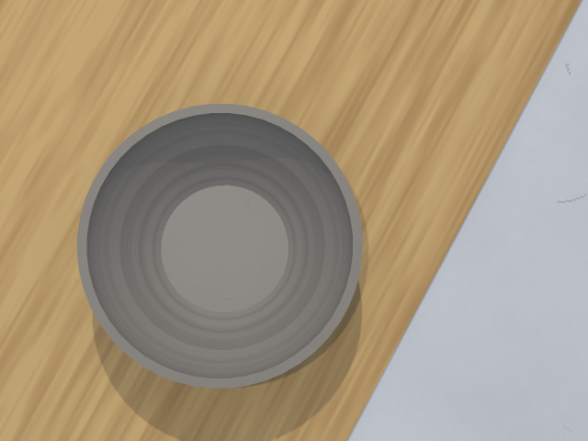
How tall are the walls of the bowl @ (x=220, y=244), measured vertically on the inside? approximately 2.5 centimeters
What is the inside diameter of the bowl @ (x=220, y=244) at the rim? approximately 8.9 centimeters
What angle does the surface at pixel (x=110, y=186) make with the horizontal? approximately 60 deg
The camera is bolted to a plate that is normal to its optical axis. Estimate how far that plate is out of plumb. approximately 85 deg
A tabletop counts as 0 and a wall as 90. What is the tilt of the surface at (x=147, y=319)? approximately 48 deg
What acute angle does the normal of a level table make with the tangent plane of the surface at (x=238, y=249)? approximately 90 deg
